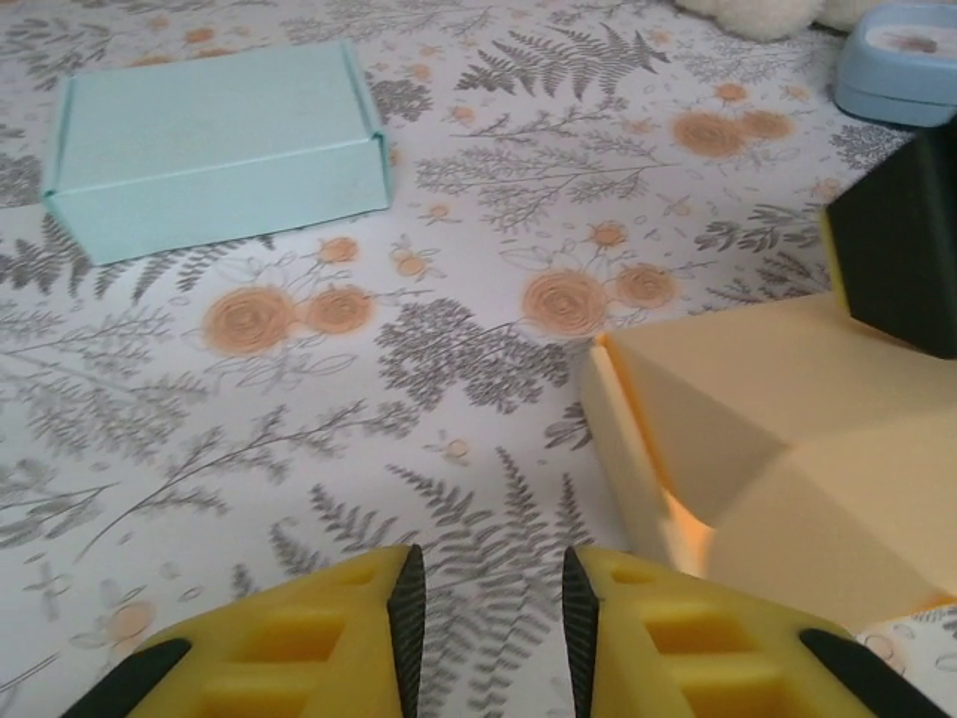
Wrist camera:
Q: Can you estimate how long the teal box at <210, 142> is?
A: The length of the teal box at <210, 142> is about 6.1 in.
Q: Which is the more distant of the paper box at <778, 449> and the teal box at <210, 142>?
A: Between the paper box at <778, 449> and the teal box at <210, 142>, the object deeper in the scene is the teal box.
